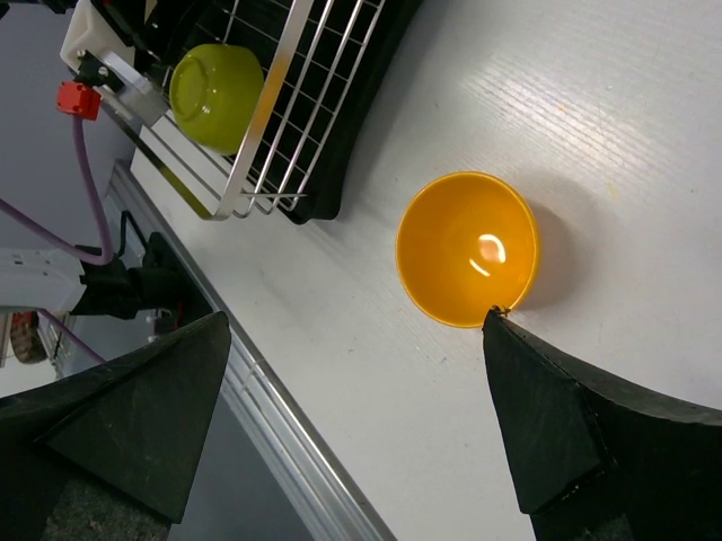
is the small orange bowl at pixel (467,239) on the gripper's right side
Yes.
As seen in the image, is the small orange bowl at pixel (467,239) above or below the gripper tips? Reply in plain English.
The small orange bowl at pixel (467,239) appears above the gripper tips in the image.
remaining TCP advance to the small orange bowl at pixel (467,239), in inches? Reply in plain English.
6.4 inches forward.
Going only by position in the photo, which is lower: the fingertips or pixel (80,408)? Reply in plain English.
In the photo, pixel (80,408) appears lower than the fingertips.
